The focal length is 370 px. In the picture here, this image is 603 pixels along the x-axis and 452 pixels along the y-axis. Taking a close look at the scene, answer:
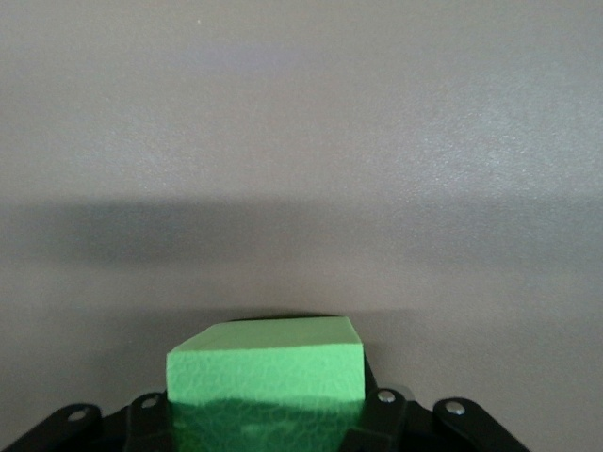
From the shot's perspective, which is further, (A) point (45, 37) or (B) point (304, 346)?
(A) point (45, 37)

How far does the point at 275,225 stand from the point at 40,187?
115 mm

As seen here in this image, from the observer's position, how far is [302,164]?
0.162 m

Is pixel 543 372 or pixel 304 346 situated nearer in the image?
pixel 304 346

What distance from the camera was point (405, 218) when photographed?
0.526 ft

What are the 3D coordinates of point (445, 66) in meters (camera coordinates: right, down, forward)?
(0.059, -0.068, 0.152)

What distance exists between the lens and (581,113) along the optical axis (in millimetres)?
150

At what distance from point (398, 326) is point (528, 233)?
0.069 m

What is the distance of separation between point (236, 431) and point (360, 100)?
133 millimetres

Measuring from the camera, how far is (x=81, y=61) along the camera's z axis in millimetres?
167

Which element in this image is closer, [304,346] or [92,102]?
[304,346]

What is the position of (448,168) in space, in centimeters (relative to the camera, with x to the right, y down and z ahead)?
(6.2, -2.6, 15.7)

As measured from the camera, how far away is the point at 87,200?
17.2 cm

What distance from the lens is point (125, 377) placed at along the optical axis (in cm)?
17.9

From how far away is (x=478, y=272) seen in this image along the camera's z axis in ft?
0.523

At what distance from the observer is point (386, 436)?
88 millimetres

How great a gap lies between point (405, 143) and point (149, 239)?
12.5 centimetres
